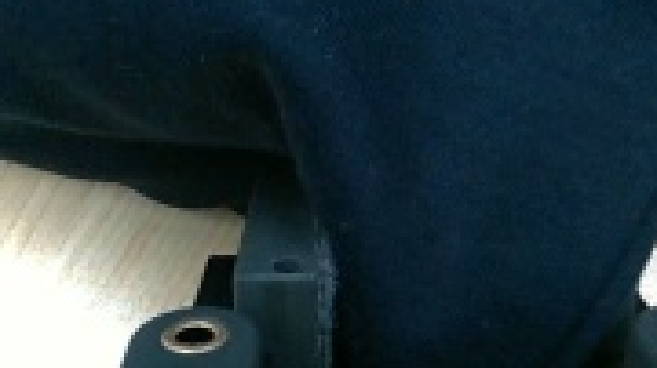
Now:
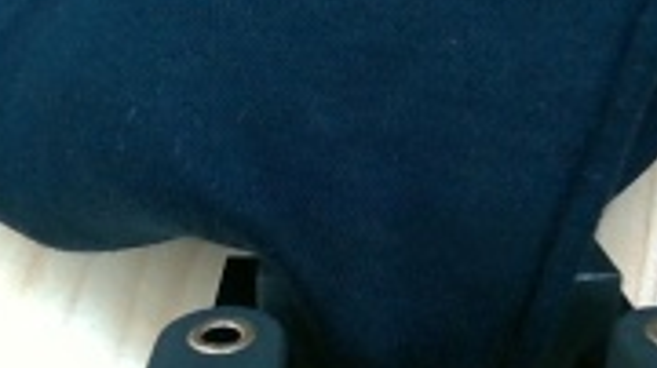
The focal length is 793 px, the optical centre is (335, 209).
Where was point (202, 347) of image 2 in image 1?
on the gripper
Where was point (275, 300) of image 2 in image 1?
on the gripper
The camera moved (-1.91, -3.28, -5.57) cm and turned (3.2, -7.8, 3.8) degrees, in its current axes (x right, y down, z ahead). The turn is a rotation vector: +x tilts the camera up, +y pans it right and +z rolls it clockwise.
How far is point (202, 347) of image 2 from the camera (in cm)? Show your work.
Match in image 1: it moves with the camera, so can't triangulate
Estimated depth: about 7.5 cm
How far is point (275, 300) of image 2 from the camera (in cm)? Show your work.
Match in image 1: it moves with the camera, so can't triangulate
Estimated depth: about 8.5 cm
